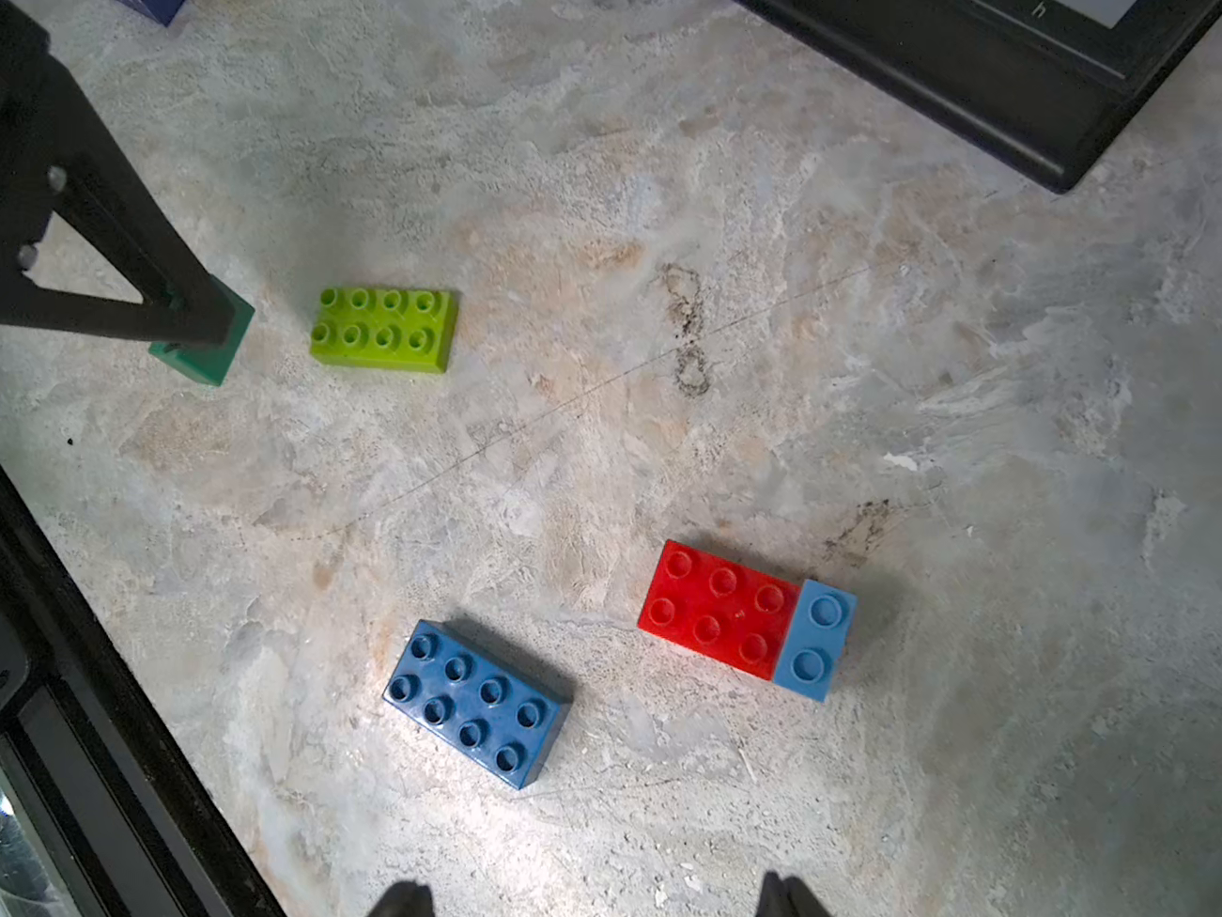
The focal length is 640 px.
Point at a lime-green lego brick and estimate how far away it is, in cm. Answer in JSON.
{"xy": [374, 327], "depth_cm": 27.3}
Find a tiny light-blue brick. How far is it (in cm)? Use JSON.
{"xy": [487, 710], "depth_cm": 22.6}
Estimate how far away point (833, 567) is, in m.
0.22
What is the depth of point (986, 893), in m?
0.20
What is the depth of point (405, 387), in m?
0.27
